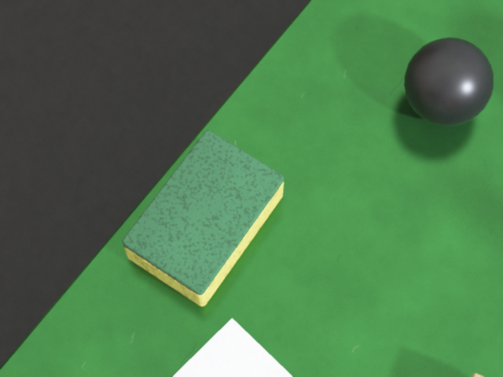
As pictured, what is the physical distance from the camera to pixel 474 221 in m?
0.754

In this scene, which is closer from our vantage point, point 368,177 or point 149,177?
point 368,177

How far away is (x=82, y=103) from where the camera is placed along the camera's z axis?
158.1 cm

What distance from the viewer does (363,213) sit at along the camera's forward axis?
756mm

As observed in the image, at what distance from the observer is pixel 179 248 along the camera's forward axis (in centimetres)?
70.8

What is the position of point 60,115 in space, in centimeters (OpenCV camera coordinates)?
(-29.9, -11.4, 157.3)

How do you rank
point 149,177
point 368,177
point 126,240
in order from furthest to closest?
point 149,177 → point 368,177 → point 126,240

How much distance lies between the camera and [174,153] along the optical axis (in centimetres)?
154.9

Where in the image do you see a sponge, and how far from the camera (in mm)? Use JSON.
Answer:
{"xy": [203, 217], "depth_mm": 716}

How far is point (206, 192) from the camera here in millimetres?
724

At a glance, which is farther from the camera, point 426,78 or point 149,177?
point 149,177

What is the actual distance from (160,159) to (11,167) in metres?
0.229

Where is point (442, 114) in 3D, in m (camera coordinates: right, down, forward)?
(0.141, -0.055, 0.741)

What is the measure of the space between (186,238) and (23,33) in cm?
101.5

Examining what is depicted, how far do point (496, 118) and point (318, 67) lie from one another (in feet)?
0.476

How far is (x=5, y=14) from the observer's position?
164.1 cm

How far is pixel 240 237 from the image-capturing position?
0.711 meters

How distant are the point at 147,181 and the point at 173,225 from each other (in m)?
0.825
